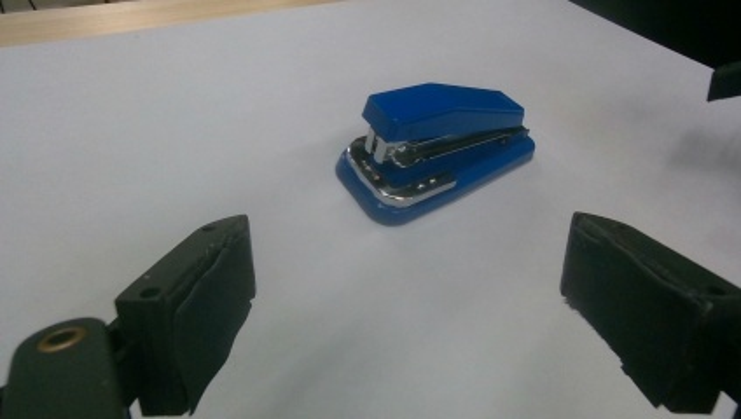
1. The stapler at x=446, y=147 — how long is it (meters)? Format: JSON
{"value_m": 0.114}
